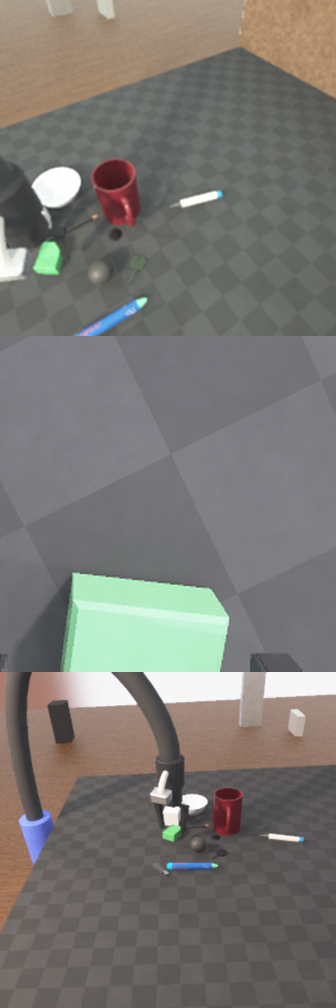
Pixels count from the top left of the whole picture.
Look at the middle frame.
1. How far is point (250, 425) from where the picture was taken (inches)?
Looks like 5.9 inches.
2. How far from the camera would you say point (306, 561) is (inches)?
Its depth is about 6.3 inches.
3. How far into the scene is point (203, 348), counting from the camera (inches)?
Approximately 5.7 inches.
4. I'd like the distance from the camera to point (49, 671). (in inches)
Somewhere near 6.1 inches.
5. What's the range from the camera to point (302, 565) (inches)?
6.3 inches.
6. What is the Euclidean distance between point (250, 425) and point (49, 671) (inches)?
3.2 inches or so.
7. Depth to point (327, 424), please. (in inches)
The camera is 6.1 inches from point (327, 424).
